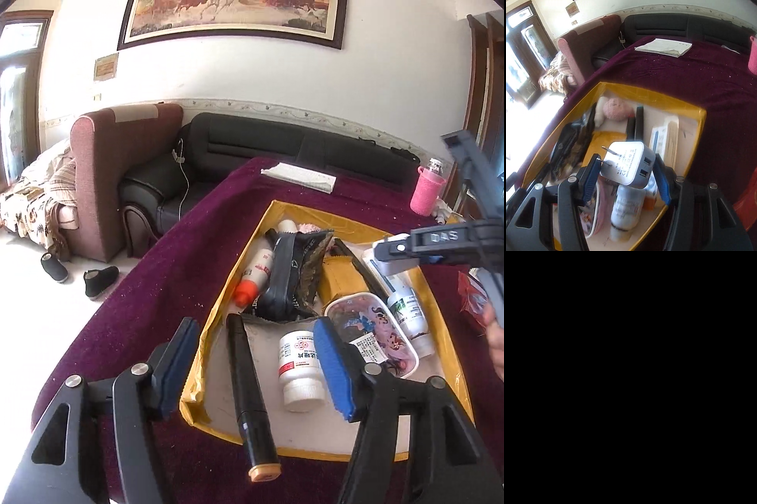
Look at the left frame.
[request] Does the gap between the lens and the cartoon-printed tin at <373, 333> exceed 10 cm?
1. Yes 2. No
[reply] 1. Yes
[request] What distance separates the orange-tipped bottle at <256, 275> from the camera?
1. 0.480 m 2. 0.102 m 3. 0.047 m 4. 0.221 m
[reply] 4. 0.221 m
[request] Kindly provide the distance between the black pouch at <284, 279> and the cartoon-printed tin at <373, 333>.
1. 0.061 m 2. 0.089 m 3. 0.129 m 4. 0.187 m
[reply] 2. 0.089 m
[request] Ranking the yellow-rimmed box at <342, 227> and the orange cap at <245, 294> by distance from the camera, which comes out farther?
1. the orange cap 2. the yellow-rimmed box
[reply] 2. the yellow-rimmed box
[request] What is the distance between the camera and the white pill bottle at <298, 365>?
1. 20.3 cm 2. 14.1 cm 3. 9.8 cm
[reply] 2. 14.1 cm
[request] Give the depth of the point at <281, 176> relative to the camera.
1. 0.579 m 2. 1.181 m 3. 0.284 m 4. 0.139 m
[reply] 1. 0.579 m
